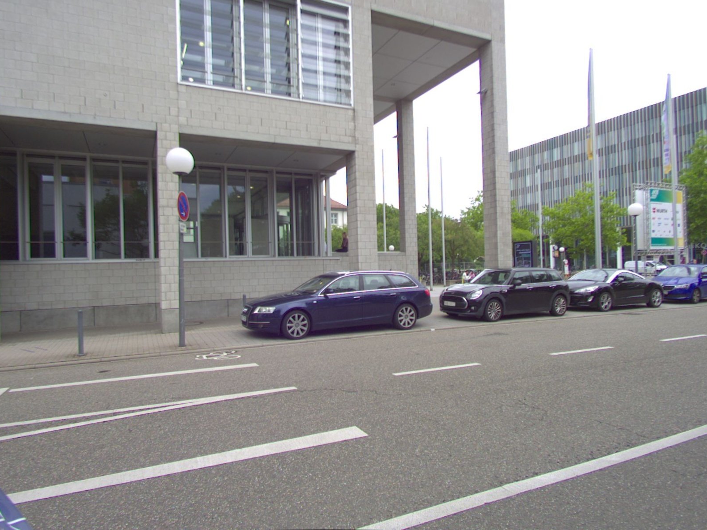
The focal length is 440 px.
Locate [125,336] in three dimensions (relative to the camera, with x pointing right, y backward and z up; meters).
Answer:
(-5.82, -10.96, -1.78)

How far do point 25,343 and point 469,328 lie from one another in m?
11.0

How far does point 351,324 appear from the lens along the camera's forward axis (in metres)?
10.1

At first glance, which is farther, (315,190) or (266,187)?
(266,187)

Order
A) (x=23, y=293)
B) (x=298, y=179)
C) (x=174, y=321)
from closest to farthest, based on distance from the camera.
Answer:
(x=174, y=321)
(x=23, y=293)
(x=298, y=179)

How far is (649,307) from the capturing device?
51.7 feet

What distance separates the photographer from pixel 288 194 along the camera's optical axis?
1817cm

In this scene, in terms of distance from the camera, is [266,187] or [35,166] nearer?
[35,166]

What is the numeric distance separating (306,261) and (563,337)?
959 cm

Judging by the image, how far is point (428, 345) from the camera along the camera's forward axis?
9420 millimetres

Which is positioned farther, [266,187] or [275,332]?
[266,187]

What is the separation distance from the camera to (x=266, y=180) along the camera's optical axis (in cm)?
1473

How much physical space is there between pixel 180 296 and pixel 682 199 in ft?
84.5

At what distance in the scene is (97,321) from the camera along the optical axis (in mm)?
11881

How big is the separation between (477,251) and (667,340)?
33.0 m

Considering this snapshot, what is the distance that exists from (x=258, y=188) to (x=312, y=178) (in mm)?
3481

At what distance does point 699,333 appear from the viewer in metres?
10.2

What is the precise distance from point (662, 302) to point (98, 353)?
17331mm

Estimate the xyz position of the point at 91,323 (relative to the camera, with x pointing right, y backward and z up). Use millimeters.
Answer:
(-7220, -11791, -1570)

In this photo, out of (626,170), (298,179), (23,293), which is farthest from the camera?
(626,170)

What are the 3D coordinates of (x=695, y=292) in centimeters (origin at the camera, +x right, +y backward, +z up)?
(1251, -1687, -96)

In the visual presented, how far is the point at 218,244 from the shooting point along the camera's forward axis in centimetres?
1487

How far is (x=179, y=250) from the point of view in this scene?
8714 mm
